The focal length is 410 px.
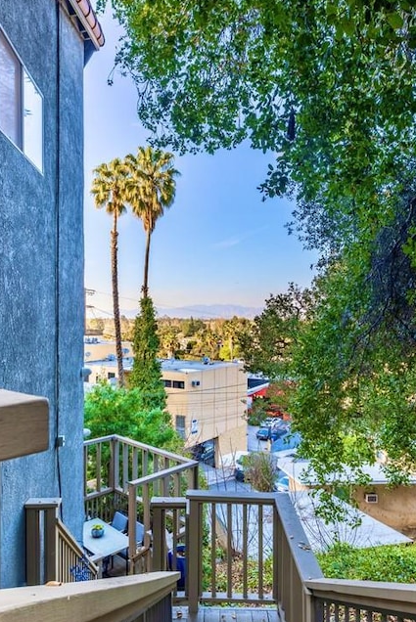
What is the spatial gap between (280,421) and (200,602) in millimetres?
7374

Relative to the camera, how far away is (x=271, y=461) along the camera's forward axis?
10166 millimetres

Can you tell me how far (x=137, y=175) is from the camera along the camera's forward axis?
11718 mm

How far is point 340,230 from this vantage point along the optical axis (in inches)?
207

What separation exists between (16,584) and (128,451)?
3.10 meters

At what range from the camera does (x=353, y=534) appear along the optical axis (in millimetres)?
7225

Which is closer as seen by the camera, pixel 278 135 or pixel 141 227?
pixel 278 135

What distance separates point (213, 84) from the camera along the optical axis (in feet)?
12.3

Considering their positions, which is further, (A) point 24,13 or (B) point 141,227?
(B) point 141,227

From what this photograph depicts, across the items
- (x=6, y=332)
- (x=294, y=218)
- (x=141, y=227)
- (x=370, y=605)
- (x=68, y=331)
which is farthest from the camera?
(x=141, y=227)

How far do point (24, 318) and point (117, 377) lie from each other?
9.36 m

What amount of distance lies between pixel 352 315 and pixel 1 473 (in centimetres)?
332

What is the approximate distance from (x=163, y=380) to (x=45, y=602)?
41.6ft

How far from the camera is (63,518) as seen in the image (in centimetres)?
438

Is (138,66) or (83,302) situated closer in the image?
(138,66)

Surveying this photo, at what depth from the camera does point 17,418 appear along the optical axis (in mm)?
447

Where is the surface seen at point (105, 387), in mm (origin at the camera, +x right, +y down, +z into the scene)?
(-2038, 1522, 8035)

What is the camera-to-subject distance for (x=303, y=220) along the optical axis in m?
6.48

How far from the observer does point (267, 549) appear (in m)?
7.58

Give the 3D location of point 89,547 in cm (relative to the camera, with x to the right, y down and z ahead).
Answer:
(-146, 290, 493)

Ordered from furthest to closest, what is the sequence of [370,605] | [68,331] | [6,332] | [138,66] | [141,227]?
[141,227]
[68,331]
[138,66]
[6,332]
[370,605]

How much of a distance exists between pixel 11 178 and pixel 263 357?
5966 millimetres

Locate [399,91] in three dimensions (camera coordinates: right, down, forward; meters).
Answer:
(1.27, -1.45, 2.83)
